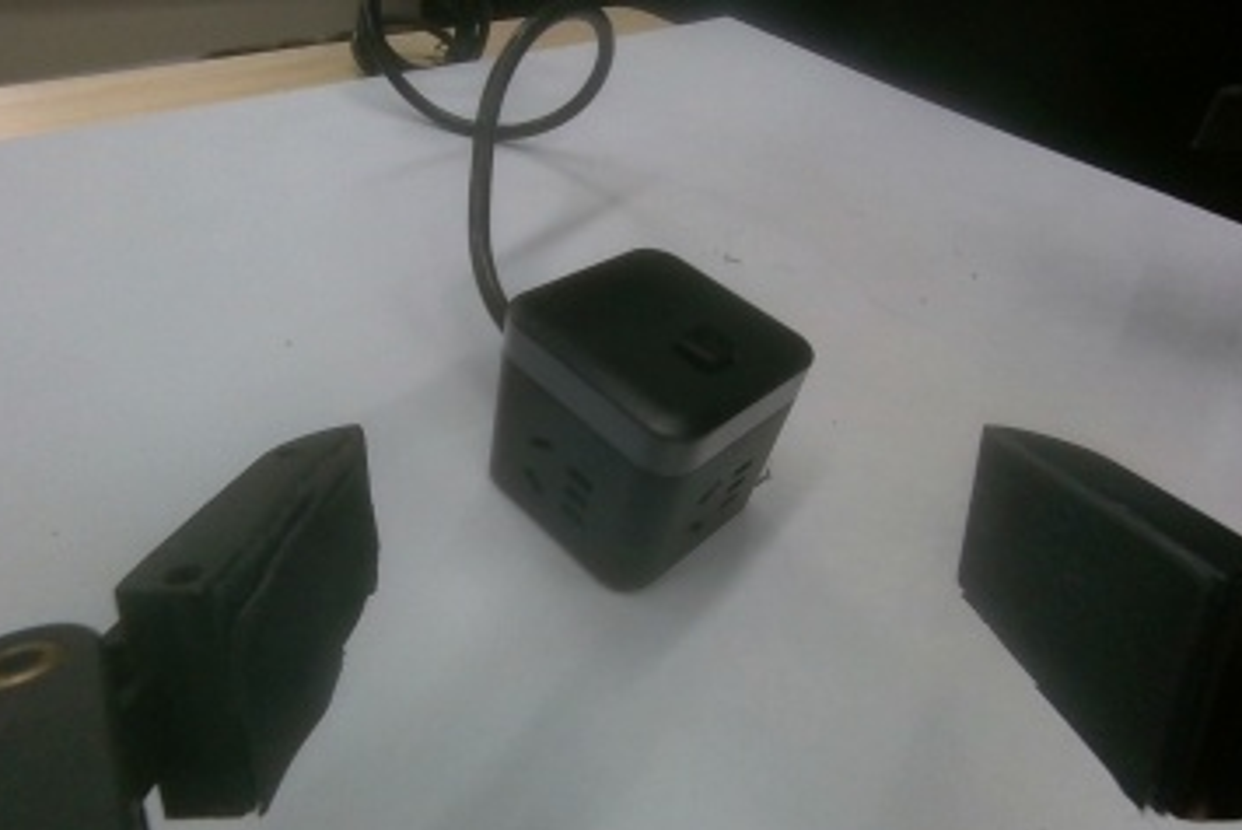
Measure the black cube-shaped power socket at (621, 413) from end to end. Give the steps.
Physical span: about 7.8 cm
Endpoints: (548, 530), (706, 279)
Span in pixels = sqrt((706 - 548)^2 + (530 - 279)^2) = 297 px
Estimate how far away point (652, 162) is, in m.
0.39
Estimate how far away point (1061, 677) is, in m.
0.08
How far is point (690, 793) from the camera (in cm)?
16.2
